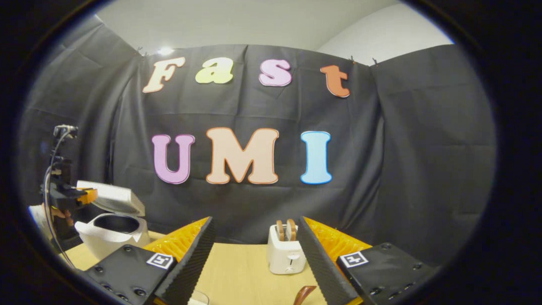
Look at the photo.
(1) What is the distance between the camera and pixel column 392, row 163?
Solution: Roughly 743 mm.
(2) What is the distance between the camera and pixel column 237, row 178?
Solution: Roughly 752 mm.
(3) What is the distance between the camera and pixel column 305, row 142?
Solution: Roughly 815 mm.
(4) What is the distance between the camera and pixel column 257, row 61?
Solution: Roughly 870 mm.
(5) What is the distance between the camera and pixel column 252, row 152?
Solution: Roughly 778 mm.
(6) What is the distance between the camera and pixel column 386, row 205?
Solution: Roughly 700 mm.
